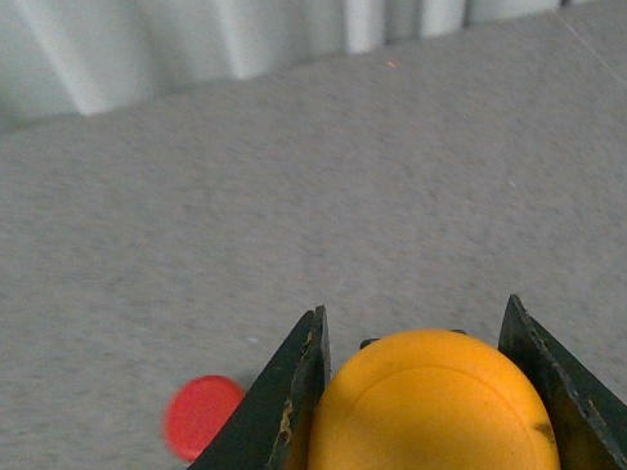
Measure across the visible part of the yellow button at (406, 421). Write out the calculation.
Physical size ≈ 3.5 cm
Endpoints: (314, 421), (549, 421)
Apparent size = 549 - 314 = 235 px
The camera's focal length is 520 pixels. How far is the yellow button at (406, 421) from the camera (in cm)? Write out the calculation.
Depth = focal length × physical size / apparent size = 520 × 3.5 / 235 = 7.7 cm
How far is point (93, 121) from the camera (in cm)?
46.9
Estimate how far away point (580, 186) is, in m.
0.408
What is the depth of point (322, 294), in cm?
35.5
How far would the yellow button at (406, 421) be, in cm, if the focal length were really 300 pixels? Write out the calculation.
Depth = focal length × physical size / apparent size = 300 × 3.5 / 235 = 4.5 cm
